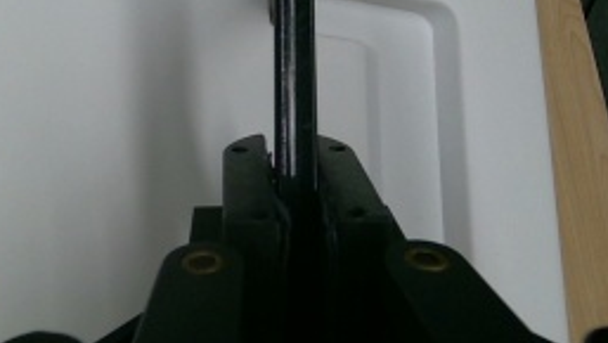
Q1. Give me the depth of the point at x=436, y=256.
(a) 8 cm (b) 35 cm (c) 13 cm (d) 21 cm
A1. a

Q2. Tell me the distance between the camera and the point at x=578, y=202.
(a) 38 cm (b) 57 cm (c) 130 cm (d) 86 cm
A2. a

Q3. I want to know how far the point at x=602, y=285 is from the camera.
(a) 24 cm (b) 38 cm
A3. b

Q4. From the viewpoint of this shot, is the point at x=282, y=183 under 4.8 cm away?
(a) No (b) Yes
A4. a

